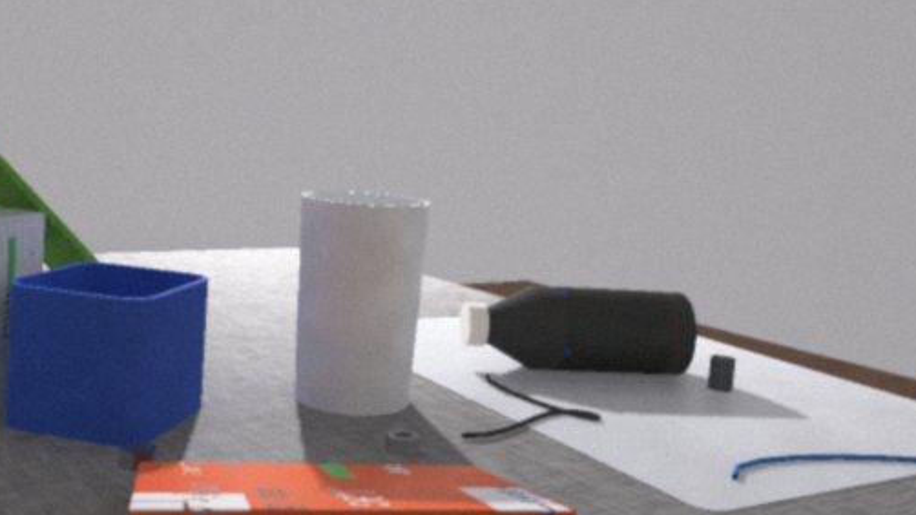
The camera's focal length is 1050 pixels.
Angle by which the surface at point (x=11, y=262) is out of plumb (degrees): 0°
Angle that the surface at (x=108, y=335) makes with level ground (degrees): 90°
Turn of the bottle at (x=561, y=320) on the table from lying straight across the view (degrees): 13°
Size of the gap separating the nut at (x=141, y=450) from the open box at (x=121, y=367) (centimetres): 2cm
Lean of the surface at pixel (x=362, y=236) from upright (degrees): 1°
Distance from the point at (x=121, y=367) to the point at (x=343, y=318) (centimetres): 13cm
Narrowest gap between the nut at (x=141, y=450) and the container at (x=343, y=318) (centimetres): 13cm
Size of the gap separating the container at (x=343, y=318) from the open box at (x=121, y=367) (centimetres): 6cm
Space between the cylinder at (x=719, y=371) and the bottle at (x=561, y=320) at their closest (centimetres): 1cm
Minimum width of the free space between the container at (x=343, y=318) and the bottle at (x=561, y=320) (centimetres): 8cm
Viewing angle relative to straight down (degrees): 82°
